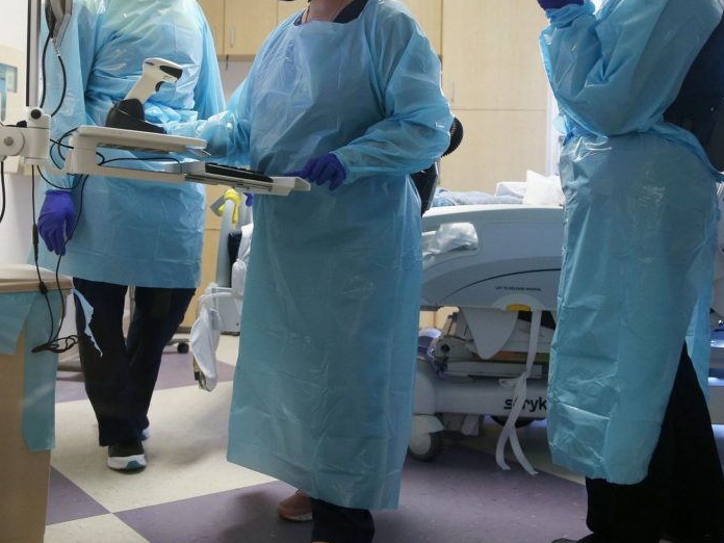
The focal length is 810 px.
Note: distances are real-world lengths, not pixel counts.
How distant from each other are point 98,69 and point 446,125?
108 cm

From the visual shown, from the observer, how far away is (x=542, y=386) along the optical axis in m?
2.43

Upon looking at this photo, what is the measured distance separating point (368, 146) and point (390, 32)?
0.26 m

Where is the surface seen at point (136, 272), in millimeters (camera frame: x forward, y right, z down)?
(2251, -611, -1)

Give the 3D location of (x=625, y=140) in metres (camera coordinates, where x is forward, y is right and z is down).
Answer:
(1.52, 0.51, -0.25)

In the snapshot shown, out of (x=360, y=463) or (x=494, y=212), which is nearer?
(x=360, y=463)

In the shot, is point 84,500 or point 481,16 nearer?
point 84,500

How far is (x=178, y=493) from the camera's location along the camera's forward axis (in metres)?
2.16

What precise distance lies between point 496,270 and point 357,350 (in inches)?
32.2

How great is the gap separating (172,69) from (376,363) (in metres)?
0.72

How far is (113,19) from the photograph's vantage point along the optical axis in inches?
88.5

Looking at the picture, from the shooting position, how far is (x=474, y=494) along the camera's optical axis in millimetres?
2183

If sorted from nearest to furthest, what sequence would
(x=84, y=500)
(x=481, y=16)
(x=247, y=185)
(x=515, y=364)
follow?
(x=247, y=185)
(x=84, y=500)
(x=515, y=364)
(x=481, y=16)

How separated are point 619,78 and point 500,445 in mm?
1257

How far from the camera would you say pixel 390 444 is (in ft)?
5.64

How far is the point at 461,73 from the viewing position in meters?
4.65

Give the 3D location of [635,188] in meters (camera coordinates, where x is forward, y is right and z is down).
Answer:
(1.50, 0.52, -0.16)

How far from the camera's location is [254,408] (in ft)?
5.97

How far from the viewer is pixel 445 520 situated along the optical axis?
6.56ft

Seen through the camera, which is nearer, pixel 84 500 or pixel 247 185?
pixel 247 185

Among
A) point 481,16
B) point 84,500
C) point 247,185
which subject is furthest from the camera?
point 481,16

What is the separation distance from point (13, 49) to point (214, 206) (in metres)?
1.13

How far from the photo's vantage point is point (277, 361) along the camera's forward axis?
176 cm
